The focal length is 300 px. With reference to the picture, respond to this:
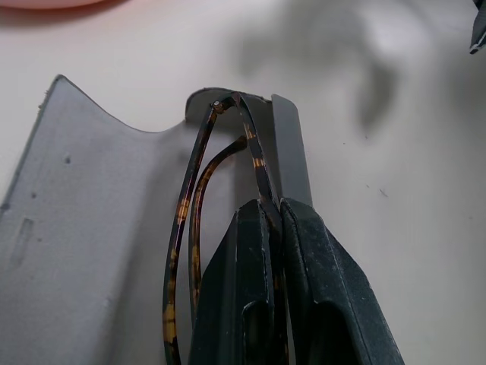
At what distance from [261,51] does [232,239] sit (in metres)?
0.174

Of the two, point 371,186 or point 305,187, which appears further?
point 371,186

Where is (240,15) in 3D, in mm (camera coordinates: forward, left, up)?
(230, 3, 130)

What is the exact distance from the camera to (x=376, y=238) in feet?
0.471

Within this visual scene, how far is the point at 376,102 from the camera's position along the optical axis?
0.193 m

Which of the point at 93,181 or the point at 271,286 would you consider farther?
the point at 93,181

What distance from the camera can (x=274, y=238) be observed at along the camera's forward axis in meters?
0.078

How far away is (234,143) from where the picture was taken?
0.469 feet

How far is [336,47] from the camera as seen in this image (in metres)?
0.219

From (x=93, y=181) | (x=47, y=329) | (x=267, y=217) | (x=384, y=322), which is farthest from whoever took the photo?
(x=93, y=181)

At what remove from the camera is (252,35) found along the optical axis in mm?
217

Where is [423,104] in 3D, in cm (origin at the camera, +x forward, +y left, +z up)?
(19.6, -11.9, 5.3)

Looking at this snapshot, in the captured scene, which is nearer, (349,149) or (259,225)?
(259,225)

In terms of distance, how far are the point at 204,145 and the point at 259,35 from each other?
12.9 cm

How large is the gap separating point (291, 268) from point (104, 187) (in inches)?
4.15

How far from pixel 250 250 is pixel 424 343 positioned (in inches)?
4.08

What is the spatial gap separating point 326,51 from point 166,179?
0.152m

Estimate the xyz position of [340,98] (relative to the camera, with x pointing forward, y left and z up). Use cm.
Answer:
(19.1, -6.2, 5.5)

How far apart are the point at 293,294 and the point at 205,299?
18 millimetres

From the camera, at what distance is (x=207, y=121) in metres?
0.132

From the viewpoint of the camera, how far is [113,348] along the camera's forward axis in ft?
0.355

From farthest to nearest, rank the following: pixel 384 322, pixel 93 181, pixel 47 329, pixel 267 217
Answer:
pixel 93 181
pixel 47 329
pixel 267 217
pixel 384 322

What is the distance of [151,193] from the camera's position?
0.463 ft
